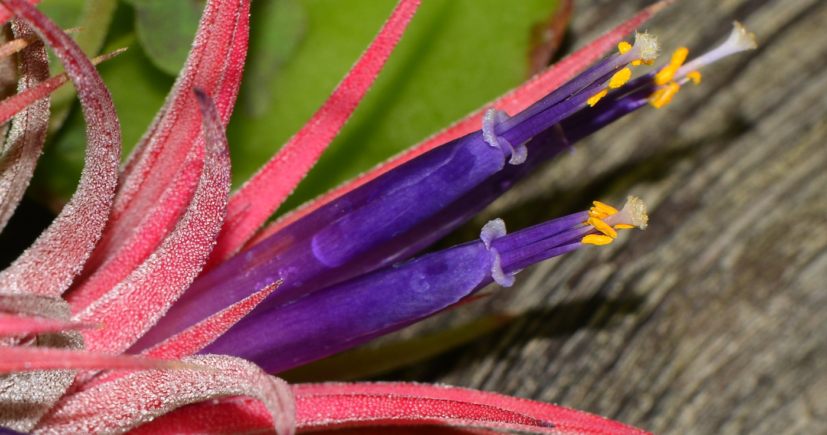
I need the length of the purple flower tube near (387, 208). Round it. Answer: It's about 2in long.
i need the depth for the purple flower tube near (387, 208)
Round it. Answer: 4in.
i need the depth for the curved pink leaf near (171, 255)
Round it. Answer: That's 3in.
